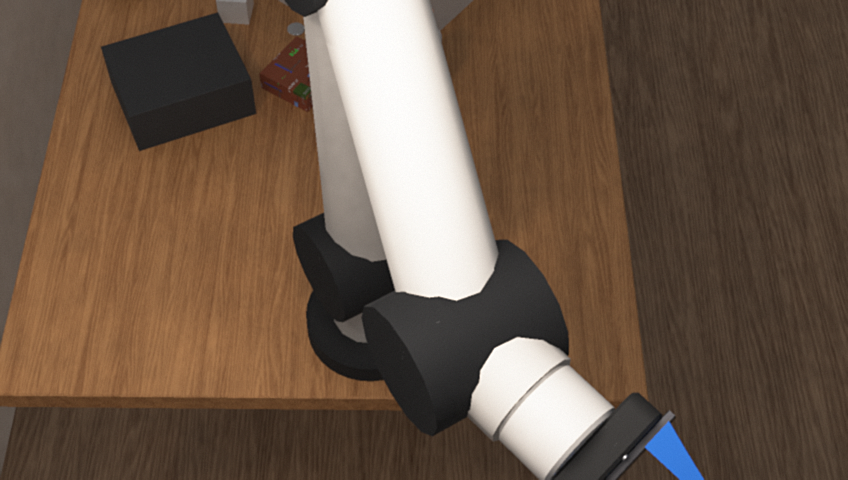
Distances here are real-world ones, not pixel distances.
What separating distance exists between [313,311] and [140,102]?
1.142 feet

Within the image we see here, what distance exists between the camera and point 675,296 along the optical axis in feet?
7.360

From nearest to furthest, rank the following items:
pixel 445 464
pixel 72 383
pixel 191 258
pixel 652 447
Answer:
pixel 652 447 → pixel 72 383 → pixel 191 258 → pixel 445 464

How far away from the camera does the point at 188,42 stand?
4.765 feet

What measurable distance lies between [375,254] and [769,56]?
5.760 ft

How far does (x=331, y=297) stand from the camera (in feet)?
3.773

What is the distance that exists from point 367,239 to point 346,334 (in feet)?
0.621

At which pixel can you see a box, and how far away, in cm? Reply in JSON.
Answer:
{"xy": [179, 80], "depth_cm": 141.6}

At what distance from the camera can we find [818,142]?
2.471 m

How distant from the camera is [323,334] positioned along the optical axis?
125.4 centimetres

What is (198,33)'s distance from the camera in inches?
57.54

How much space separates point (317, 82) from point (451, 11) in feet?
2.135

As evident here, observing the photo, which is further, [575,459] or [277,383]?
[277,383]

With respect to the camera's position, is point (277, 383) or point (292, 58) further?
point (292, 58)

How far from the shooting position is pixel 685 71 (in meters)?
2.580

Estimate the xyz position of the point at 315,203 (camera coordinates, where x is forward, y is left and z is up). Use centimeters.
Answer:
(139.7, 12.9, 4.4)

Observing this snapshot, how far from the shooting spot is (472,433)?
81.50 inches

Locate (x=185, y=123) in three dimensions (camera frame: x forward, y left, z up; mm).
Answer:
(1432, 292, 142)
